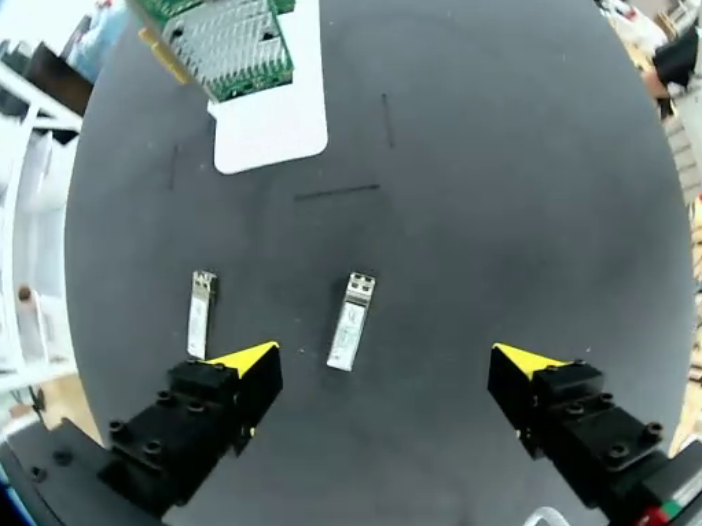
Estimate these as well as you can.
[INFO] depth to the tabletop at (x=482, y=183): 16.7 centimeters
[INFO] depth to the optical module at (x=353, y=317): 16.5 centimeters
[INFO] depth to the point at (x=360, y=83): 17.7 centimeters
[INFO] depth to the point at (x=507, y=139): 16.7 centimeters
[INFO] depth to the point at (x=444, y=438): 16.2 centimeters
